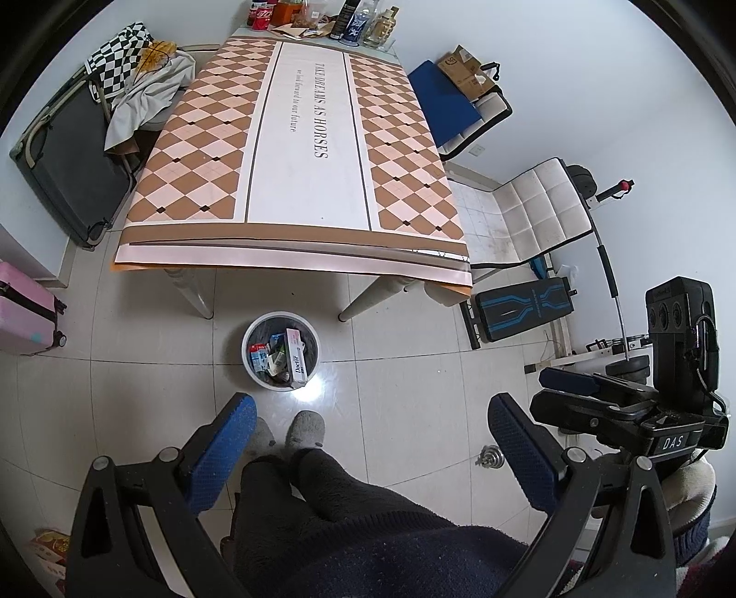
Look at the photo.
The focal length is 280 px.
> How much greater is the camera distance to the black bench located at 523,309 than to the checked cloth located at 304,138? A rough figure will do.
34 in
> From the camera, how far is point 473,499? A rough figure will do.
42 in
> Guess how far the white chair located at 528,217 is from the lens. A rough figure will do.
43 in
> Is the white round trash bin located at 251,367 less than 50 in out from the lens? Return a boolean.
true
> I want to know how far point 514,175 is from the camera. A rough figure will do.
69 in
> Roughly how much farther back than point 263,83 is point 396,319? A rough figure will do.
26 in
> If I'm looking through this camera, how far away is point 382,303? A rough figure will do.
45 in
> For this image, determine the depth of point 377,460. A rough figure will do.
38 in
